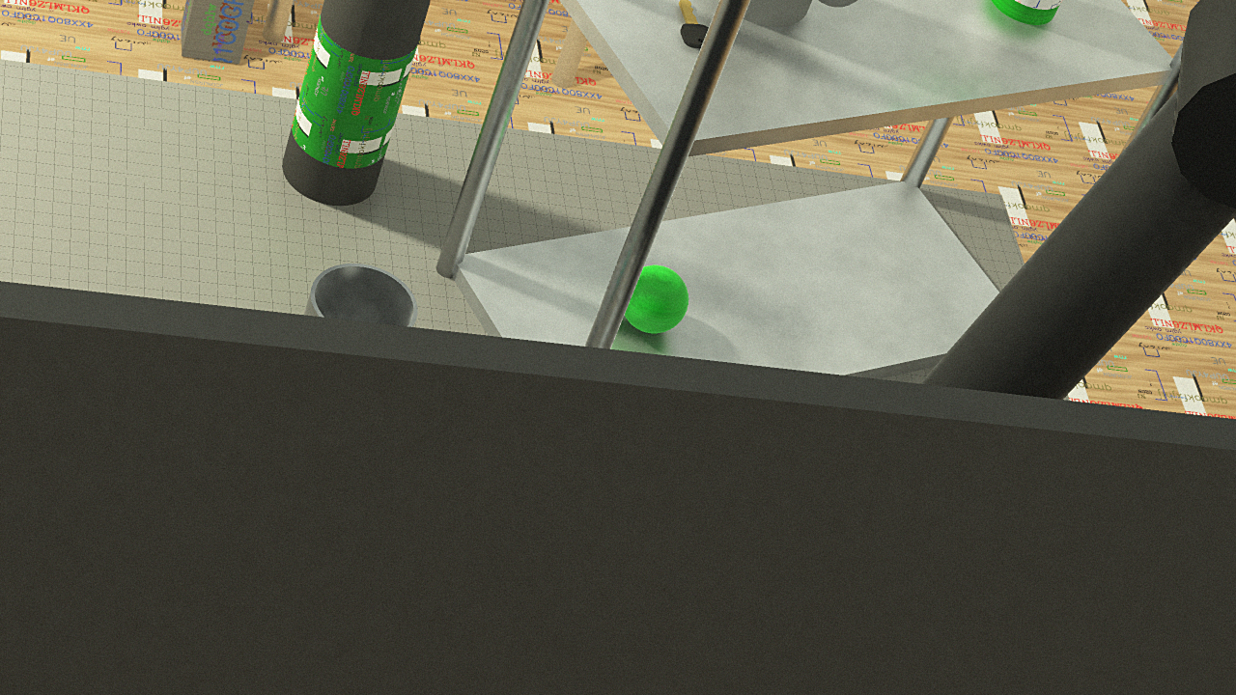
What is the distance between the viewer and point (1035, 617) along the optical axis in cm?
126.0

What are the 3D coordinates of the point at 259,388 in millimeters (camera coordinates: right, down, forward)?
(-148, 17, 1077)

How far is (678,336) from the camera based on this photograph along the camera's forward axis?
201.6 centimetres

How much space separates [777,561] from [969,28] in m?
0.795

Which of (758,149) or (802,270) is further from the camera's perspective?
(758,149)

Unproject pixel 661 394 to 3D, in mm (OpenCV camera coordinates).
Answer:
(19, 20, 1110)

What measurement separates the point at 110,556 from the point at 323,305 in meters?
0.737

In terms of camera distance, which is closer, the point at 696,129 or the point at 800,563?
the point at 800,563

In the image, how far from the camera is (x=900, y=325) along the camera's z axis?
2.100m

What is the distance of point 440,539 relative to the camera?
116.1 cm

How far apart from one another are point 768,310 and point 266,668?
36.10 inches

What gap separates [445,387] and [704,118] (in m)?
0.682

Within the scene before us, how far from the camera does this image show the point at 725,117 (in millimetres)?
1745

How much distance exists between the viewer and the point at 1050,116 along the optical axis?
143.83 inches

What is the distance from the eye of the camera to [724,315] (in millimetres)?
2048

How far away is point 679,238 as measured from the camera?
209.7cm

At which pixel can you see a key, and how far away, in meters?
(691, 26), 1.800 meters

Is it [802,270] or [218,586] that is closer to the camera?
[218,586]
